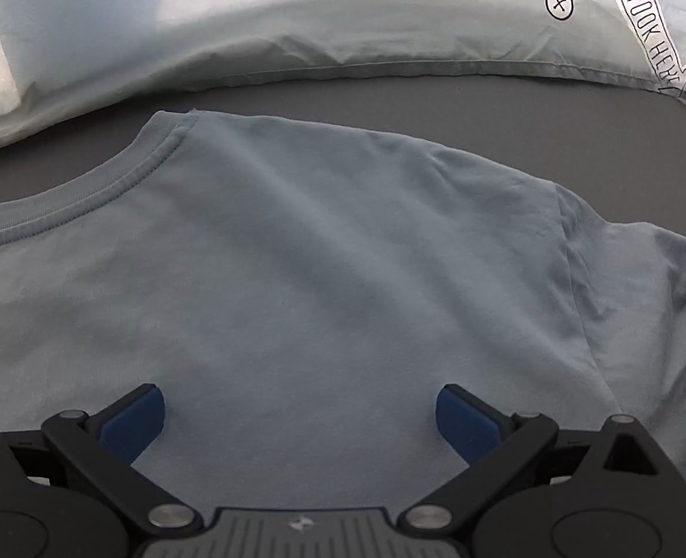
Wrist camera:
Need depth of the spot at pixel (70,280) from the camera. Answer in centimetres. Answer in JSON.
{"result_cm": 16.4}
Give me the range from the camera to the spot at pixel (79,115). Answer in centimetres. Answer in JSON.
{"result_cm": 20.3}
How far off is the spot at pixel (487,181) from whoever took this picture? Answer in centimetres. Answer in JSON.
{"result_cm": 21.6}
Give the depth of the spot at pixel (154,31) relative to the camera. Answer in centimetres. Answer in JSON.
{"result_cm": 20.0}
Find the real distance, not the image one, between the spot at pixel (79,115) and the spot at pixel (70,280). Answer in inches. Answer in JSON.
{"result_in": 4.2}
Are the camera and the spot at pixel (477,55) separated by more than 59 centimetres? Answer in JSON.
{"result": false}
